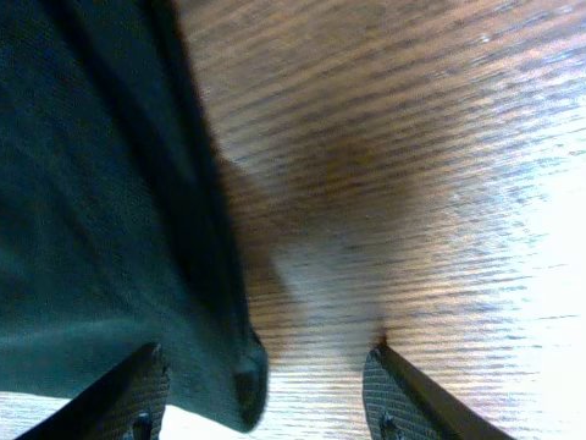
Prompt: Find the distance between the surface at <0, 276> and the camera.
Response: 0.113 m

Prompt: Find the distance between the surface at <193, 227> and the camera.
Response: 0.089 m

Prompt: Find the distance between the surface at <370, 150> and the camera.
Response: 0.077 m

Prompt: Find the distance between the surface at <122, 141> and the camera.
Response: 0.082 m

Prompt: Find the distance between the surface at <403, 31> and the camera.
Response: 0.066 m

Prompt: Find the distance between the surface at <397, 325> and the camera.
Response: 0.093 m

